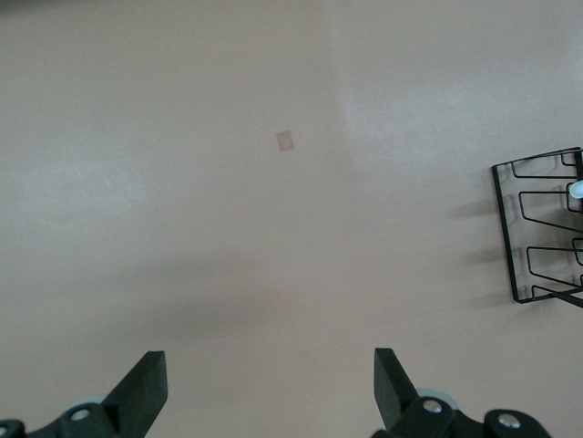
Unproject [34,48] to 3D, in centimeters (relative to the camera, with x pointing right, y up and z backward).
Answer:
(-40.9, 27.4, -55.2)

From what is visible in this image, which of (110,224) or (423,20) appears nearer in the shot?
(423,20)

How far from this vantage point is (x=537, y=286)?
0.563 meters

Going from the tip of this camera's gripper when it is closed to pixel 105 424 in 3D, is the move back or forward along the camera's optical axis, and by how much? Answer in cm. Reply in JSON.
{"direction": "back", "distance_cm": 6.6}

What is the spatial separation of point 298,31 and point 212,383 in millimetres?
587

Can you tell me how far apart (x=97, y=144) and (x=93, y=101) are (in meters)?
0.067

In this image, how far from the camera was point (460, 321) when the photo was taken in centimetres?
57.4

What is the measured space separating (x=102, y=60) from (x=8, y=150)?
21.3cm

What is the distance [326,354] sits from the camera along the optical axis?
58.5 cm

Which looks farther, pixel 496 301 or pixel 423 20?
pixel 496 301

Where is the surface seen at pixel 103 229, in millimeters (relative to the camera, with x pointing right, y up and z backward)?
(-313, -11, -576)

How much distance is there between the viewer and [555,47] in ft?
1.742

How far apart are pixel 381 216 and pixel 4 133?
62.2 centimetres

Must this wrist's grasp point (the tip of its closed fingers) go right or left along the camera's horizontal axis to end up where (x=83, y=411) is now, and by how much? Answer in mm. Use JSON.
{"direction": "left", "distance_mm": 52}

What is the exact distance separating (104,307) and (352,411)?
0.455 m

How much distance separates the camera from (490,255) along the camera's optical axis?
0.563m

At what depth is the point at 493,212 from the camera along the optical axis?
1.826ft

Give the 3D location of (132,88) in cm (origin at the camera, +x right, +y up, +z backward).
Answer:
(-25.5, 21.3, -55.3)

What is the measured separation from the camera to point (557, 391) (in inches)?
22.85

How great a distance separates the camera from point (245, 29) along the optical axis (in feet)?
1.772

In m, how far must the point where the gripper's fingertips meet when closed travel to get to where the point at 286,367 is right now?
0.461

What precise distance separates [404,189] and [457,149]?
0.102 meters

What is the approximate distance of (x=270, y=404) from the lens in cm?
59.6

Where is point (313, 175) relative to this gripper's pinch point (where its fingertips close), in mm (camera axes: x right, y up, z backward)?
(41, 137, -395)
